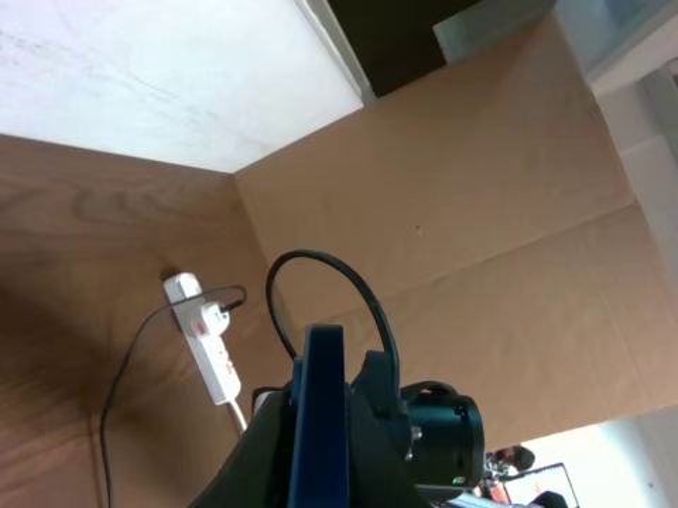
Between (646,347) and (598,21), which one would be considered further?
(598,21)

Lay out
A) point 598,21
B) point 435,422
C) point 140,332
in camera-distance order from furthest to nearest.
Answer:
1. point 598,21
2. point 140,332
3. point 435,422

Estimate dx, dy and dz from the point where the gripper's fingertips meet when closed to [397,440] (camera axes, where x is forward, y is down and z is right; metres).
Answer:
(0.166, 0.072, 0.038)

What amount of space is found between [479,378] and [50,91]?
917mm

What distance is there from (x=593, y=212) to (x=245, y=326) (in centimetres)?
71.6

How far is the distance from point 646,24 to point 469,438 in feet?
8.845

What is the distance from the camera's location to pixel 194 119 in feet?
2.266

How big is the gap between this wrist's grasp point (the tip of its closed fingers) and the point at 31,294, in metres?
0.488

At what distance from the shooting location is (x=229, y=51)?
0.529m

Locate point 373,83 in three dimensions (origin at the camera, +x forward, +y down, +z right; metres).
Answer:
(0.990, -0.366, 0.073)

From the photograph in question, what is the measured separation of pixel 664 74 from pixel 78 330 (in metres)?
3.452

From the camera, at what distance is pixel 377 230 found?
1.022 meters

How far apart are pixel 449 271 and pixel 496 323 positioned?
0.477 ft

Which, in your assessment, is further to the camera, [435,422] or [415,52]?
[415,52]

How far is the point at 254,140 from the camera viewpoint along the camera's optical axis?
921 millimetres

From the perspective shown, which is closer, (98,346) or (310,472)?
(310,472)

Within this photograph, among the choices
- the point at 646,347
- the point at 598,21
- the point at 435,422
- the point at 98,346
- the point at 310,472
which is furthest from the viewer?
the point at 598,21

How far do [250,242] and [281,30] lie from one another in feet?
1.937

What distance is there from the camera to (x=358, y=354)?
1.056 m

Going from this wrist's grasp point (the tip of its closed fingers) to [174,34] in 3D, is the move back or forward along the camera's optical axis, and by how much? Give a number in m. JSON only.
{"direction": "forward", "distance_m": 0.358}

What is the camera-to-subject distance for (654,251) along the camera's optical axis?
89.5cm

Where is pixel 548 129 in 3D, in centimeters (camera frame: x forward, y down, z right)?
(91.6, -24.6, 41.1)

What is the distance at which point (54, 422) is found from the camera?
43.3 cm

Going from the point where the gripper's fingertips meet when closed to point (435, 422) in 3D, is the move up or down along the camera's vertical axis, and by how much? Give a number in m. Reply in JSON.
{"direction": "down", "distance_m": 0.065}

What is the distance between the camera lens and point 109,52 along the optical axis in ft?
1.444

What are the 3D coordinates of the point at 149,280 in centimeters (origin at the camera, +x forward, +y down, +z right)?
(66.0, 3.8, -27.9)

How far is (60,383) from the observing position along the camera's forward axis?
455 millimetres
